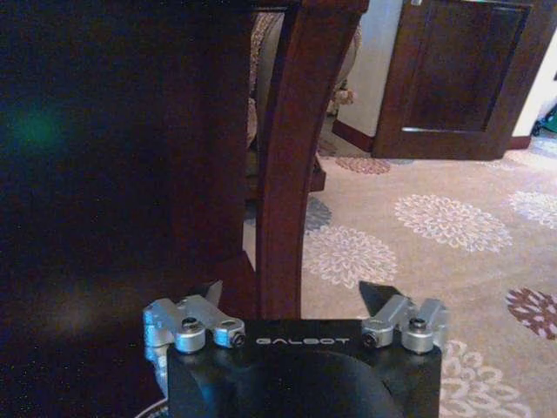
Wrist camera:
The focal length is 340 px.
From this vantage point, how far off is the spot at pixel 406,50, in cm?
156.5 cm
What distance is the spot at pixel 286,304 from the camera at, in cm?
56.4 cm
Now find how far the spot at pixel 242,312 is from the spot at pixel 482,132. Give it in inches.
69.0 in
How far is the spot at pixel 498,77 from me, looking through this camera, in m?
1.706 m
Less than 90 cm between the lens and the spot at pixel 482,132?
no
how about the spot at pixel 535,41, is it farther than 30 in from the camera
yes
